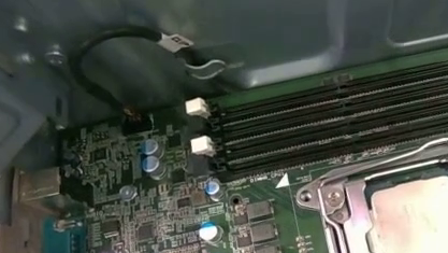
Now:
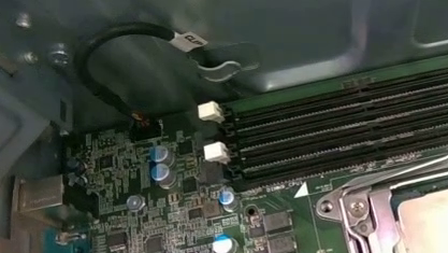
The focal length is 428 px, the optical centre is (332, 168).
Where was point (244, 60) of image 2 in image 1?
[229, 59]
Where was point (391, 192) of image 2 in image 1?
[365, 182]
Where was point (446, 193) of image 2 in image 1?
[417, 183]
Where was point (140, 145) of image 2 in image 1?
[132, 139]
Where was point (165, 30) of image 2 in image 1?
[154, 32]
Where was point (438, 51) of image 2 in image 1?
[414, 49]
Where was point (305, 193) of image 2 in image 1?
[286, 183]
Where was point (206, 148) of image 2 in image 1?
[193, 141]
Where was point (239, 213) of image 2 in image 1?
[224, 202]
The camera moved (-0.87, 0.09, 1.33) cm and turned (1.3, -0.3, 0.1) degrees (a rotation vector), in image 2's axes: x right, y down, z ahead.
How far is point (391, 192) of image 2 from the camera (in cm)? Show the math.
Match in image 1: (365, 182)
Lens distortion: small
With the camera's turn undone = (365, 182) rotated by (-1.3, 0.3, -0.1) degrees = (367, 192)
Disparity in x = 367 − 391 = -24 px
Pixels from centre = 367 − 332 = 35 px
Depth = (focal length × move right − pixels from centre × move ahead) ÷ disparity = (428 × (-0.87) − 35 × 1.33) ÷ (-24) = (-372.36 − 46.55) ÷ (-24) = -418.91 ÷ (-24) = 17.5 cm
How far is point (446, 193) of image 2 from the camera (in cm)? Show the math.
Match in image 1: (417, 183)
Lens distortion: small
With the camera's turn undone = (417, 183) rotated by (-1.3, 0.3, -0.1) degrees = (419, 193)
Disparity in x = 419 − 446 = -27 px
Pixels from centre = 419 − 332 = 87 px
Depth = (focal length × move right − pixels from centre × move ahead) ÷ disparity = (428 × (-0.87) − 87 × 1.33) ÷ (-27) = (-372.36 − 115.71) ÷ (-27) = -488.07 ÷ (-27) = 18.1 cm
